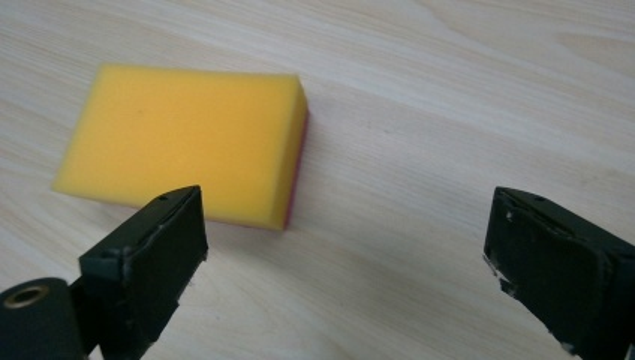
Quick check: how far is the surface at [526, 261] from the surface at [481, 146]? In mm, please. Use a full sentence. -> The distance of the surface at [526, 261] from the surface at [481, 146] is about 97 mm.
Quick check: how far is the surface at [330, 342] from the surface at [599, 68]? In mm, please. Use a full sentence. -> The distance of the surface at [330, 342] from the surface at [599, 68] is about 189 mm.
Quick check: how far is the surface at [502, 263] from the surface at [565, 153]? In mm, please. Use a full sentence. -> The distance of the surface at [502, 263] from the surface at [565, 153] is about 104 mm.
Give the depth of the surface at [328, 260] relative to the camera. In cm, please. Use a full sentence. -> From the viewpoint of this photo, the surface at [328, 260] is 15.6 cm away.
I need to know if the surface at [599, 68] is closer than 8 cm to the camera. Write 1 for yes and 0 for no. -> 0
